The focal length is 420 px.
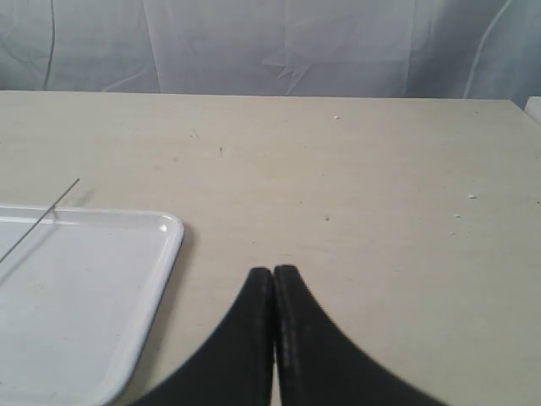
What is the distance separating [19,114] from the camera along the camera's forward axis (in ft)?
1.992

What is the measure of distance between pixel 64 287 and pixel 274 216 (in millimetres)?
191

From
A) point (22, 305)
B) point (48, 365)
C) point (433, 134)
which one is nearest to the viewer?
point (48, 365)

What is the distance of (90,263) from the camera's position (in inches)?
14.01

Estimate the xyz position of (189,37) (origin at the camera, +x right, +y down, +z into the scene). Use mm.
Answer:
(-142, -263, 748)

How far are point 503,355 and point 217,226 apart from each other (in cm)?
24.9

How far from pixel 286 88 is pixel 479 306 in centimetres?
54.5

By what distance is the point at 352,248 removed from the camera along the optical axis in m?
0.372

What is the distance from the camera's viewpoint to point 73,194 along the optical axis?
44.3 centimetres

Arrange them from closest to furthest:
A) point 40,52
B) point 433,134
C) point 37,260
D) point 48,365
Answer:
point 48,365, point 37,260, point 433,134, point 40,52

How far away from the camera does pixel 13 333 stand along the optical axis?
0.981ft

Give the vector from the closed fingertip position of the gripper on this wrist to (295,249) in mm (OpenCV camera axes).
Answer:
(22, 24, 250)

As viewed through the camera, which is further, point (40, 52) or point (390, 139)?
point (40, 52)

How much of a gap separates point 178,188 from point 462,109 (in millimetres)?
429

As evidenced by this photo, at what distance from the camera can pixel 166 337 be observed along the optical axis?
11.72 inches

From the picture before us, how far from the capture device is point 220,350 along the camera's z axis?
76 mm

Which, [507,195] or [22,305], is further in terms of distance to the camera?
[507,195]

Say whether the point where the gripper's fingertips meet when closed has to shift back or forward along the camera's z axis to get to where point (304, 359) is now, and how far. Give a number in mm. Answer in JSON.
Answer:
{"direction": "back", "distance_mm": 48}

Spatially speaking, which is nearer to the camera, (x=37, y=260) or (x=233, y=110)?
(x=37, y=260)

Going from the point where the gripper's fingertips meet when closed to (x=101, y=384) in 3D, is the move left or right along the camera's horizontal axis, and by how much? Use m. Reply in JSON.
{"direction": "left", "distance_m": 0.108}

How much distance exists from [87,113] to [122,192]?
8.91 inches

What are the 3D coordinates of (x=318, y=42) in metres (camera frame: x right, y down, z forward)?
(0.084, -0.245, 0.719)

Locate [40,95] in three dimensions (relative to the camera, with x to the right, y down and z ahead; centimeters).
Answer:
(-36.2, -14.3, 66.7)

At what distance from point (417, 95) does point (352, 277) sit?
507 mm

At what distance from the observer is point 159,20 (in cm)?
73.9

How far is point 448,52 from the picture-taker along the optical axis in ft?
2.300

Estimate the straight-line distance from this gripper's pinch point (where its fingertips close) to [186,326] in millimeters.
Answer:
207
